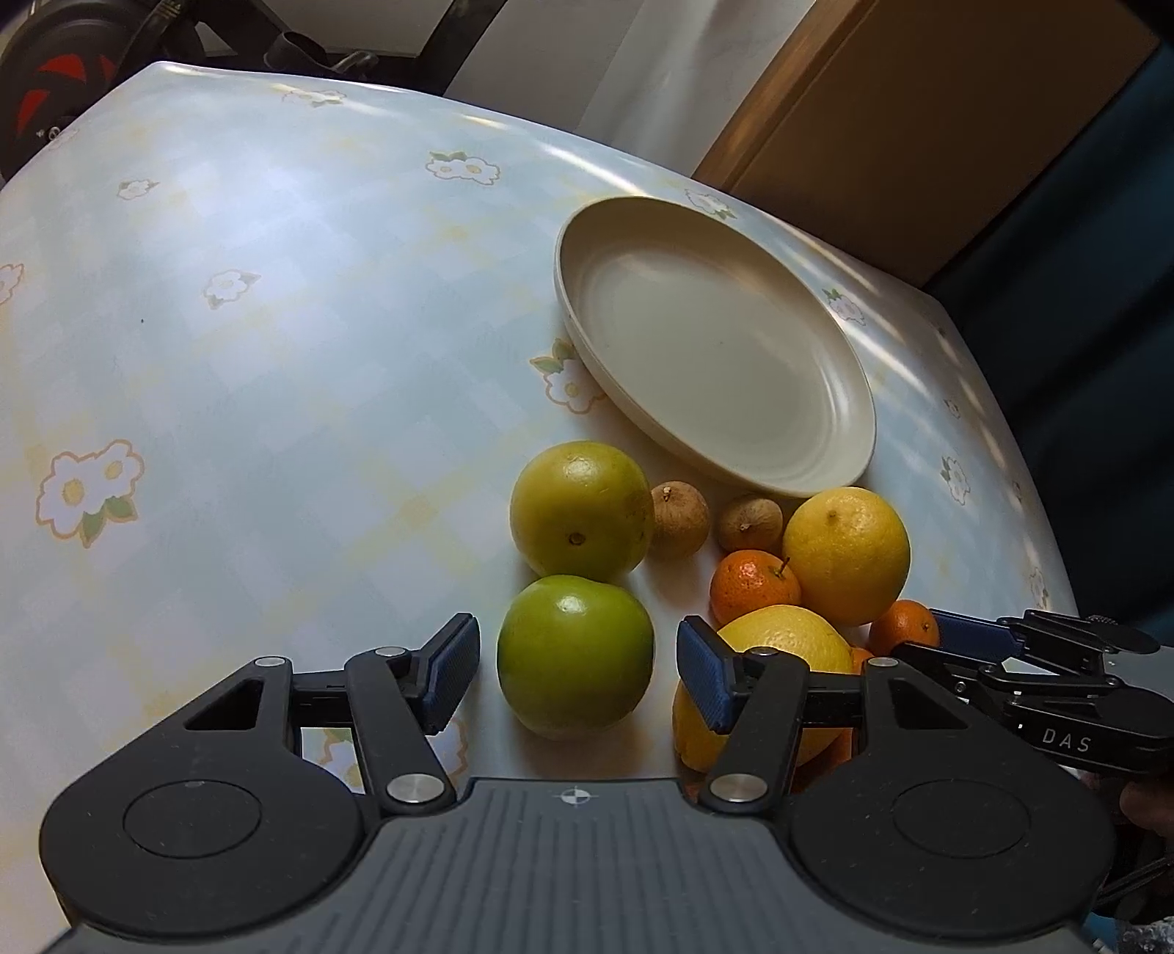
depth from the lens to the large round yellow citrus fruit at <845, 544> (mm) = 191
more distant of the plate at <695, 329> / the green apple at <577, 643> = plate
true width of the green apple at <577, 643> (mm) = 41
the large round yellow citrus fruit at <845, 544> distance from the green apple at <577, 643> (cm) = 11.9
